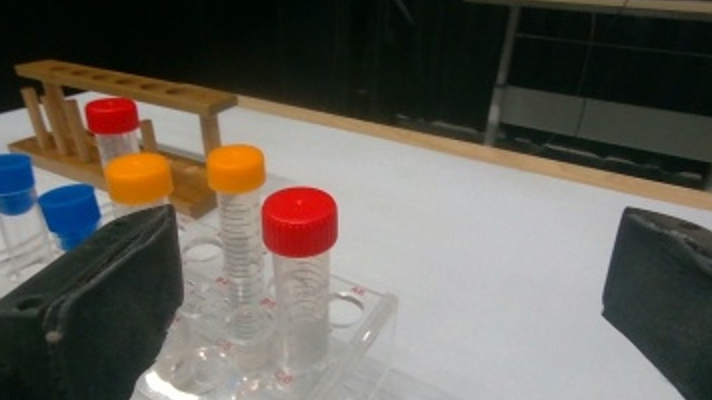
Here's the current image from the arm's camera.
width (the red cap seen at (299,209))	20 mm
